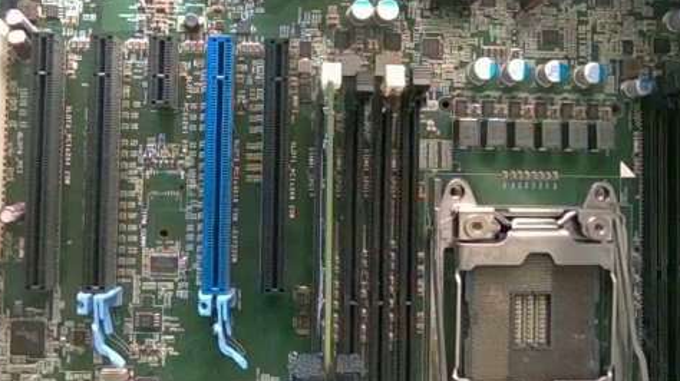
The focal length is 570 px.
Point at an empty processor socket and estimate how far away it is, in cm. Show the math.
Pixel: (530, 307)
Endpoints: (436, 327), (619, 308)
Span in the image = sqrt((619 - 436)^2 + (327 - 308)^2) = 184 px
Actual span: about 6.9 cm
Depth = focal length * actual span / span in the image = 570 * 6.9 / 184 = 21.4 cm
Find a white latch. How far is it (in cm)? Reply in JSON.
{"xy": [332, 73], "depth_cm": 19.3}
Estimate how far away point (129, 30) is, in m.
0.208
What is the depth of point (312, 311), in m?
0.207
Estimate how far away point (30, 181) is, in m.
0.196
